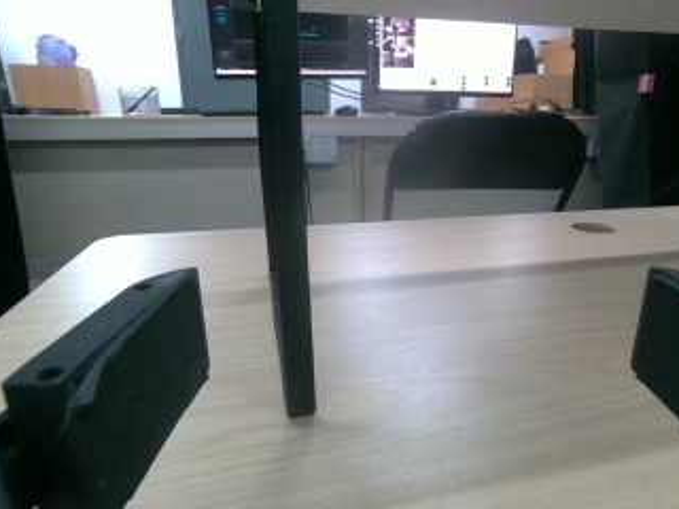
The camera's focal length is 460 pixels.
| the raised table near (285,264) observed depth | 18.7 cm |
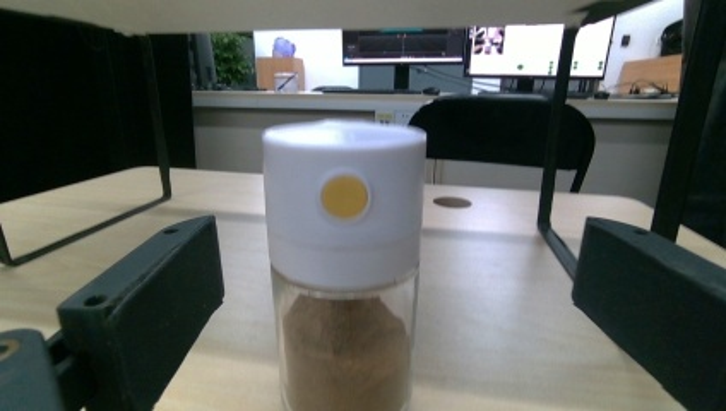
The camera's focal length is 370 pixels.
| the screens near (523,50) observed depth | 163.3 cm |
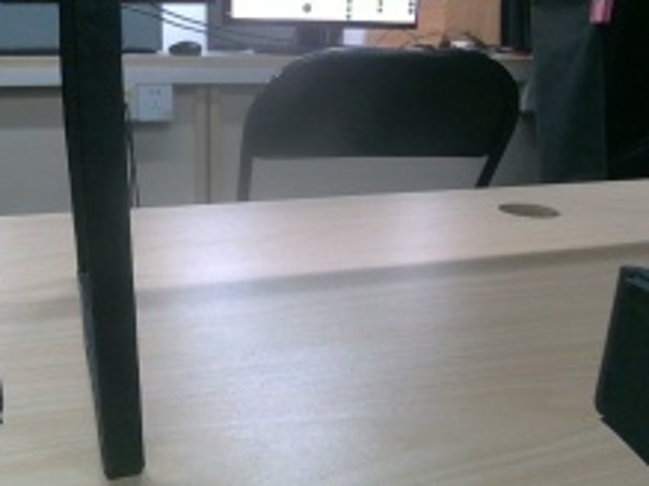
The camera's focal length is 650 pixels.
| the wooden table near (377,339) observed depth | 31.7 cm |
